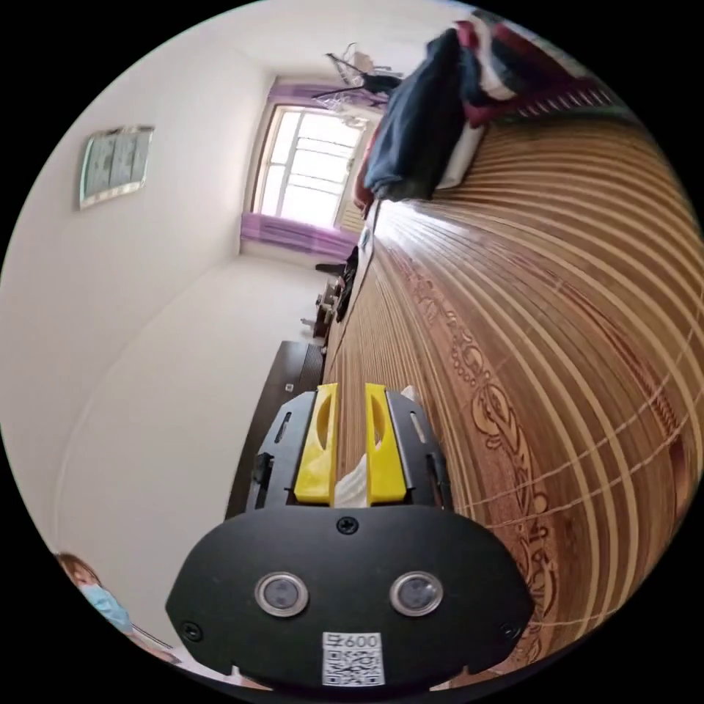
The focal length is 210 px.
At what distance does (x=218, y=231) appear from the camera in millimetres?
3109

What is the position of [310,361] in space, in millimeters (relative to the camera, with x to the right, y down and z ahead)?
(-545, -38, 2743)

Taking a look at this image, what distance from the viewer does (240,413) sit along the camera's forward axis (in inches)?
83.45

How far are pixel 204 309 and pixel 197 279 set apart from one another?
106.7cm

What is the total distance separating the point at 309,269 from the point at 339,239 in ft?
3.355

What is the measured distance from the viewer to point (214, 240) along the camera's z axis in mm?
3144

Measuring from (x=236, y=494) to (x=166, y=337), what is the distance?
2.462 m

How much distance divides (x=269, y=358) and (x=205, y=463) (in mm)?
1552

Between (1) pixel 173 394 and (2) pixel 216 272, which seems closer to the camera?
(1) pixel 173 394

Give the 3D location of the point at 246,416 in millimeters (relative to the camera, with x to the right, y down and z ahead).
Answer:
(-1186, 593, 2128)

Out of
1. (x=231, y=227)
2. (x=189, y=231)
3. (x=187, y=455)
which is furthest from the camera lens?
(x=231, y=227)

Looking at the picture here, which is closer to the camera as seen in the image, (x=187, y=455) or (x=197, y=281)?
(x=187, y=455)

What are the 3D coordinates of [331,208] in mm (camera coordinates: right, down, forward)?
(-410, -3201, 3548)

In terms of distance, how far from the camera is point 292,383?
8.064 feet

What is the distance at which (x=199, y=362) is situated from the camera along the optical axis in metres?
2.307

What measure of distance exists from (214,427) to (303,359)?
1412 mm

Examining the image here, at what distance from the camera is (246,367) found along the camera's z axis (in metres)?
2.499

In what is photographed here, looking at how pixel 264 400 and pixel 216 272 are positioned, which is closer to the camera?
pixel 264 400

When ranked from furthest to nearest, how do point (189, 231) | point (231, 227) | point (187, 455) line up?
point (231, 227)
point (189, 231)
point (187, 455)

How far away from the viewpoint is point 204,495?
57.44 inches

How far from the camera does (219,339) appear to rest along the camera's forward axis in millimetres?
2629

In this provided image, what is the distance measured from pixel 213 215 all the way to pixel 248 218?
93.7cm

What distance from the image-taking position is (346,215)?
3601mm
